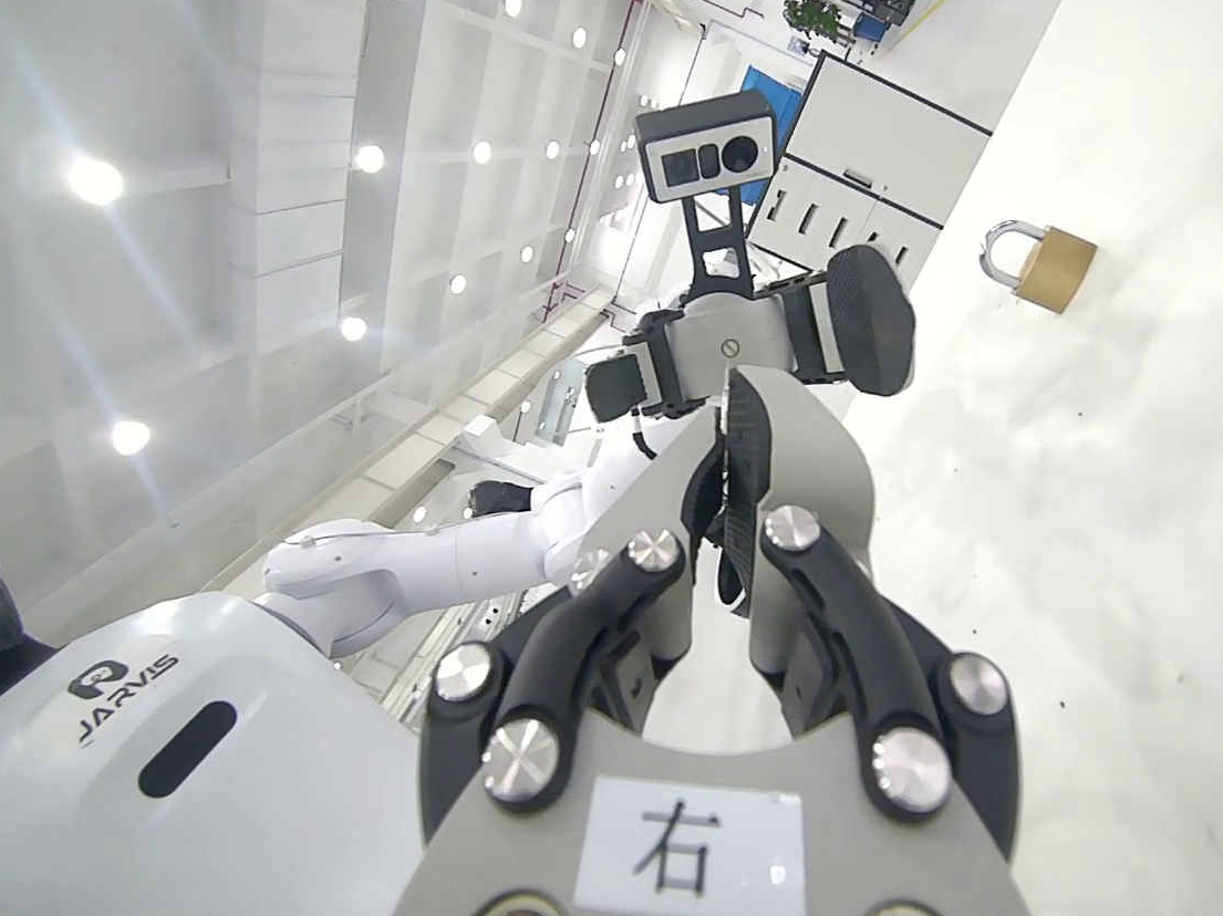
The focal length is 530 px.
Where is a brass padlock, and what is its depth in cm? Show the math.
Location: (1055, 270)
Endpoints: (1018, 296), (1047, 228)
Span in pixels = √((1047 − 1018)² + (296 − 228)²) = 74 px
True span ≈ 4.2 cm
Depth = focal length × true span ÷ span in pixels = 530 × 4.2 ÷ 74 = 30.1 cm
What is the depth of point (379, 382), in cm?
444.3
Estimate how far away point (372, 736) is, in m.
0.386
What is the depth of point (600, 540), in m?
0.094
